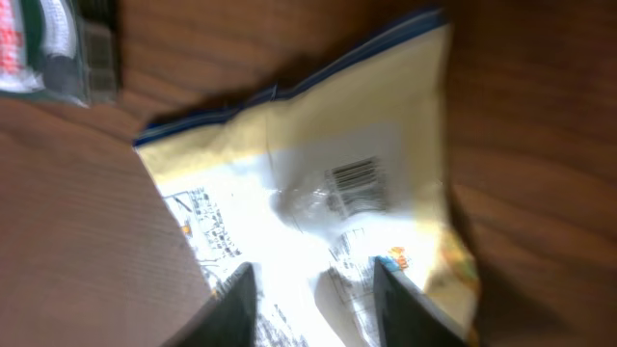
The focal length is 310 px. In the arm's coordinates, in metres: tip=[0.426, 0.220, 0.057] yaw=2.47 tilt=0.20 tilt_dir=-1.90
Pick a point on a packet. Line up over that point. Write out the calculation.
Packet: at (296, 173)
Where the gripper would land: (313, 223)
Error right in the image ≈ -0.008 m
Error up in the image ≈ 0.023 m
Image right, in the arm's axes = (cos(yaw), sin(yaw)) = (cos(2.47), sin(2.47)) = (-0.783, 0.622)
Image up, in the arm's axes = (-sin(yaw), cos(yaw)) = (-0.622, -0.783)
Move = error right × image right + error up × image up = -0.008 × (-0.783, 0.622) + 0.023 × (-0.622, -0.783) = (-0.008, -0.023) m
Goal = tip + move = (0.426, 0.220) + (-0.008, -0.023) = (0.418, 0.197) m
Distance to move = √((-0.008)² + (-0.023)²) = 0.024 m
Already lined up (within 0.02 m)? 0.024 ≥ 0.02, so no
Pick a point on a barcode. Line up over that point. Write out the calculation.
Barcode: at (357, 178)
Where the gripper would land: (313, 223)
Error right in the image ≈ 0.018 m
Error up in the image ≈ 0.022 m
Image right, in the arm's axes = (cos(yaw), sin(yaw)) = (cos(2.47), sin(2.47)) = (-0.783, 0.622)
Image up, in the arm's axes = (-sin(yaw), cos(yaw)) = (-0.622, -0.783)
Move = error right × image right + error up × image up = 0.018 × (-0.783, 0.622) + 0.022 × (-0.622, -0.783) = (-0.028, -0.006) m
Goal = tip + move = (0.426, 0.220) + (-0.028, -0.006) = (0.398, 0.214) m
Distance to move = √((-0.028)² + (-0.006)²) = 0.029 m
Already lined up (within 0.02 m)? 0.029 ≥ 0.02, so no
